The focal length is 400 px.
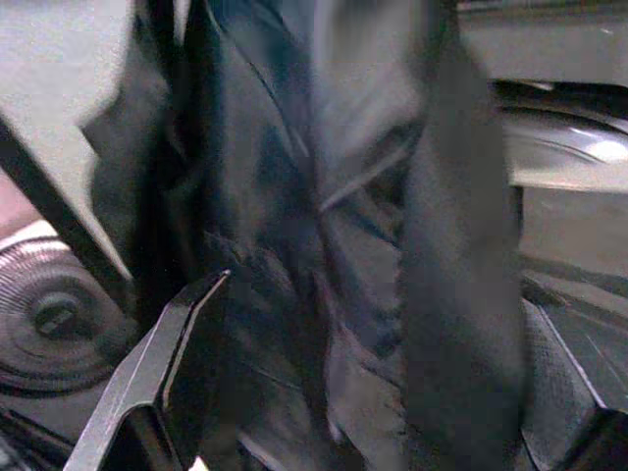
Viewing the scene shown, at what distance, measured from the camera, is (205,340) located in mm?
85

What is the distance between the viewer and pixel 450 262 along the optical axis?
8.3 cm

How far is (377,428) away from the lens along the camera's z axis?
90mm

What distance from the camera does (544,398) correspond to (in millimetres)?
74

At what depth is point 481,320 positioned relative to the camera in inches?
3.18

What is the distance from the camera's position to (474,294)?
0.082 m

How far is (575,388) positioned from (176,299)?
84 millimetres

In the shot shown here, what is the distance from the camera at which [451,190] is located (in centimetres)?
8.7

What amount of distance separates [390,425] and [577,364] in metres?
0.041

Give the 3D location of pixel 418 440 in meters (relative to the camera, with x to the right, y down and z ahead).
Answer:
(0.023, 0.046, 0.088)

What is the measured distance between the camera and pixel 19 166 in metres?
0.534

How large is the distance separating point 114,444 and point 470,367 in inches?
2.61

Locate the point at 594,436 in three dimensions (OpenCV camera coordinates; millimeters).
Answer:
(48, 35, 68)

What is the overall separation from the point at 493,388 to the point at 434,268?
2.7 centimetres

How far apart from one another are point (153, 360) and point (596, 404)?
7.5cm

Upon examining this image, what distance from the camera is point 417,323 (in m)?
0.084

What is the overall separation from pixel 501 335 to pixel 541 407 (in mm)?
14

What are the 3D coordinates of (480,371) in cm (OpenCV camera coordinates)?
(3.4, 2.9, 8.1)
